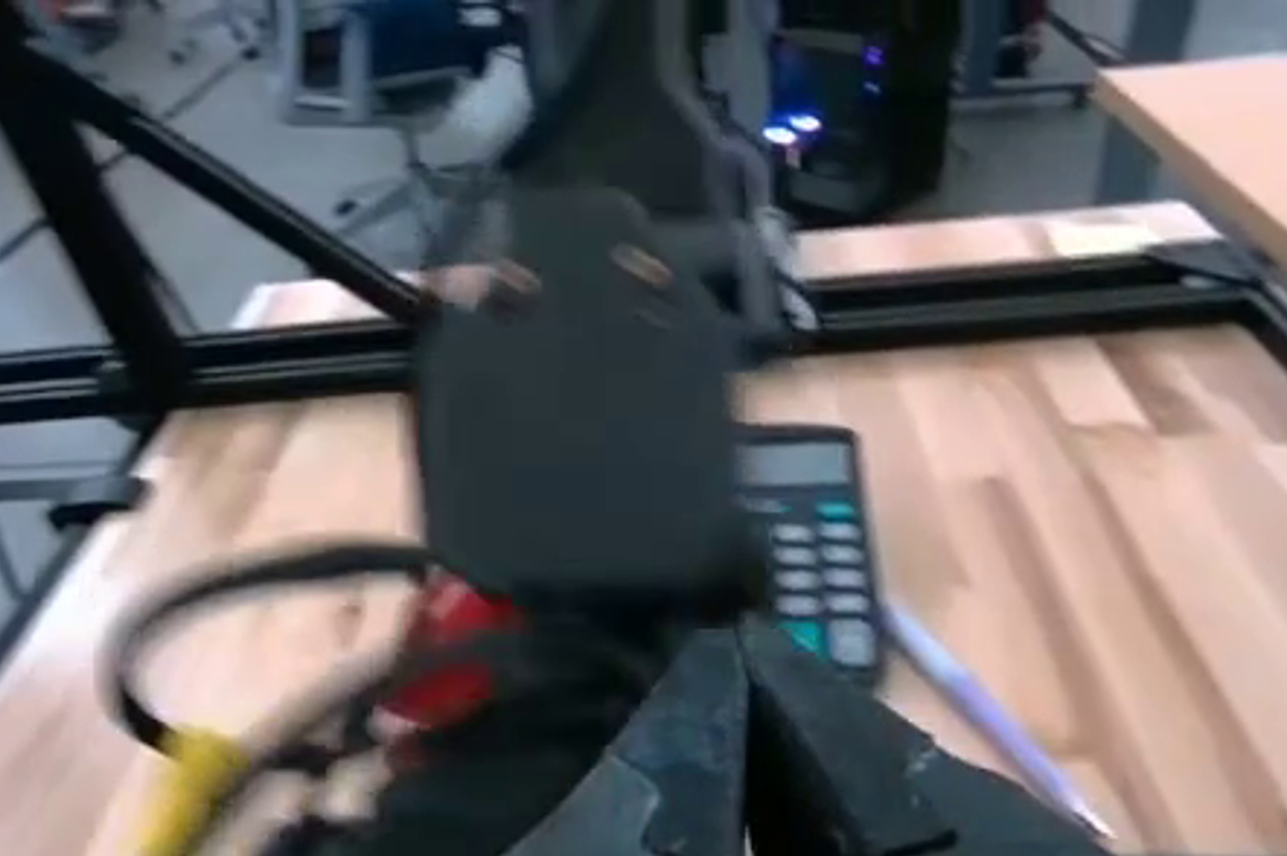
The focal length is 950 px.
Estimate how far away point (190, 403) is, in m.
0.670
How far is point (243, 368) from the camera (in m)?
0.673
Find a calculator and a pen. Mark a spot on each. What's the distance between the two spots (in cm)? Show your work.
Calculator: at (805, 496), depth ≈ 47.7 cm
Pen: at (959, 685), depth ≈ 40.8 cm
Gap in the image plane ≈ 10.0 cm
Depth gap = 47.7 − 40.8 = 6.9 cm
Total distance = √(gap in the image plane² + depth gap²) = √(10.0² + 6.9²) = 12.1 cm
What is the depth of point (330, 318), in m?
0.743
